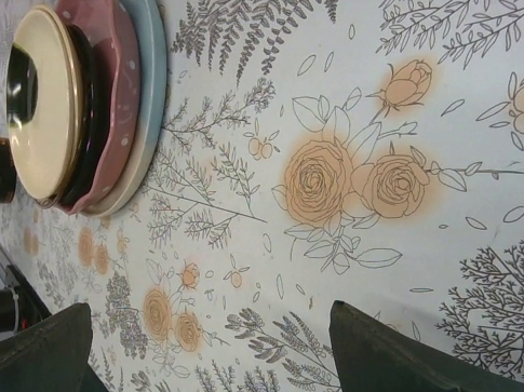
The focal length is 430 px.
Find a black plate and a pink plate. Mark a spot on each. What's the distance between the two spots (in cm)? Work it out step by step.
Black plate: at (97, 117), depth ≈ 31.2 cm
Pink plate: at (97, 14), depth ≈ 34.9 cm
Difference in the image plane ≈ 9.9 cm
Depth difference = 34.9 - 31.2 = 3.7 cm
Total distance = sqrt(difference in the image plane^2 + depth difference^2) = sqrt(9.9^2 + 3.7^2) = 10.6 cm
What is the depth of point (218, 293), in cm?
26.5
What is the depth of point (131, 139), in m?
0.318
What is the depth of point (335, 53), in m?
0.193
